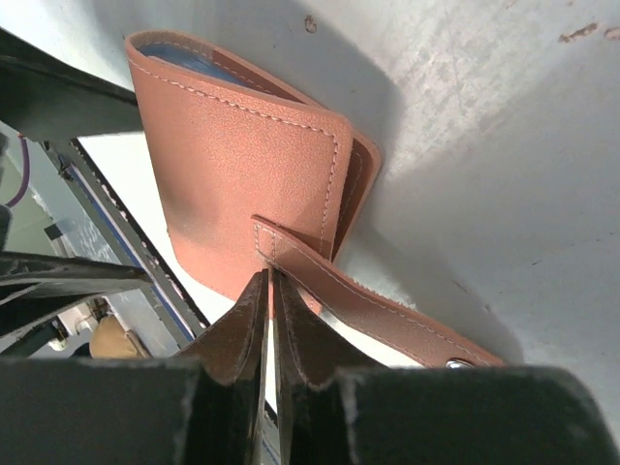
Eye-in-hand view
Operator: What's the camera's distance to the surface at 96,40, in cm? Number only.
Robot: 19.9
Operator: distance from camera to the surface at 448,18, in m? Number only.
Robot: 0.077
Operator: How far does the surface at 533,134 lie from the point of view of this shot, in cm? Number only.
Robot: 7.7
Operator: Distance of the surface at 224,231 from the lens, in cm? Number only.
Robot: 14.0
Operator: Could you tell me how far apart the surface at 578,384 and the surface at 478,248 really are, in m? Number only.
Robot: 0.066
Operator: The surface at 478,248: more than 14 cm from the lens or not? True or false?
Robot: false
